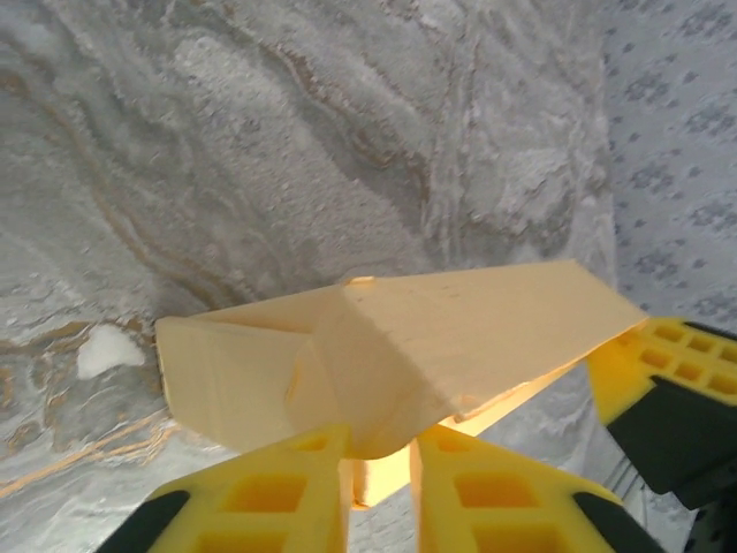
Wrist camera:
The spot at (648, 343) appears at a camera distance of 186 millimeters.
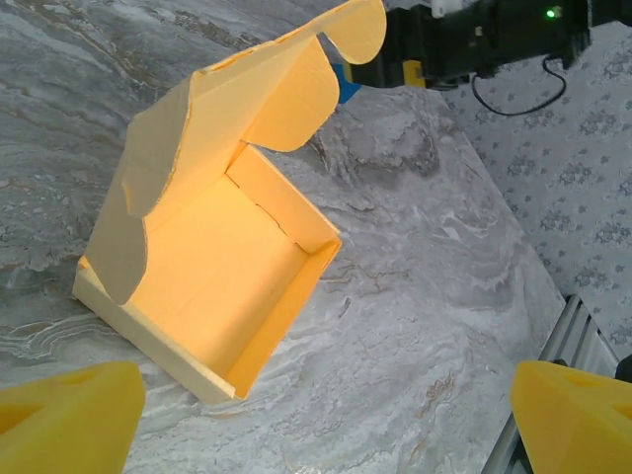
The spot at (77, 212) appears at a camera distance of 235 millimeters.
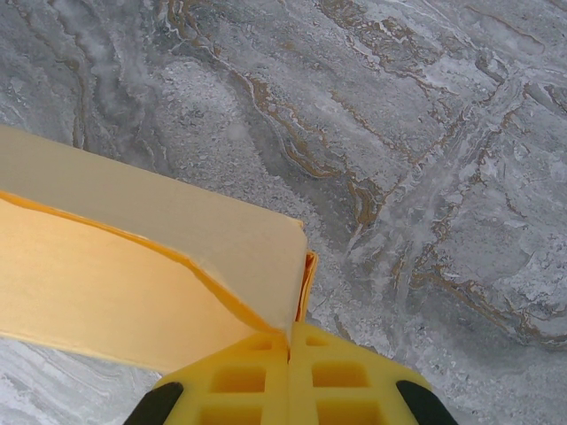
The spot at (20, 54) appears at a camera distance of 217 millimeters.
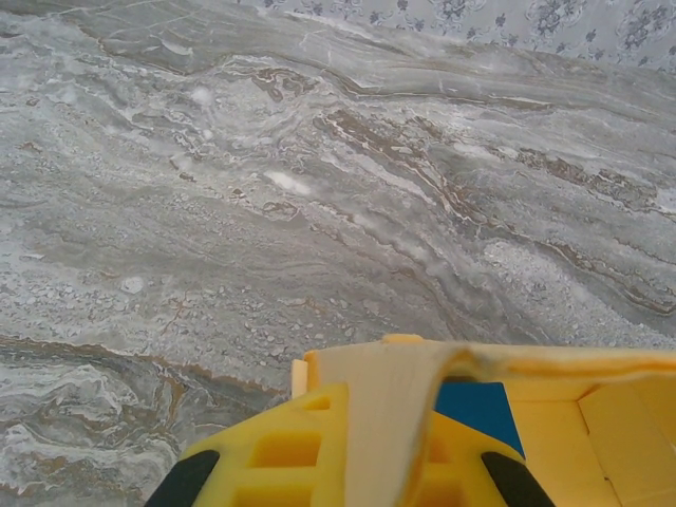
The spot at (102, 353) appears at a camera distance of 190 millimeters.
